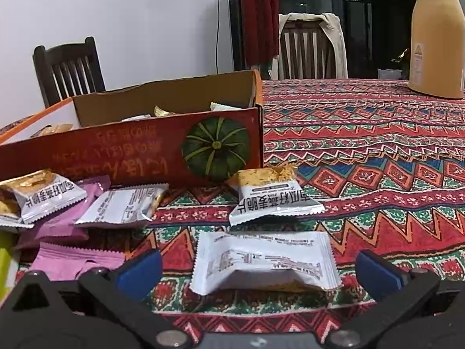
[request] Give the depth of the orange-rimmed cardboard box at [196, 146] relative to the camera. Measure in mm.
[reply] Somewhere near 239 mm.
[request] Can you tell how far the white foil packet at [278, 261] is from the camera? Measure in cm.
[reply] 15.2 cm from the camera.
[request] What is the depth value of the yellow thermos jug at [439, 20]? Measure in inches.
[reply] Close to 18.6 in.
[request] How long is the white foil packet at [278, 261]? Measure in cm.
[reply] That's around 7.9 cm.
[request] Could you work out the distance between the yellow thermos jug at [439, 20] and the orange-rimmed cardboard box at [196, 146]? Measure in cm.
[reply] My estimate is 58.0 cm.
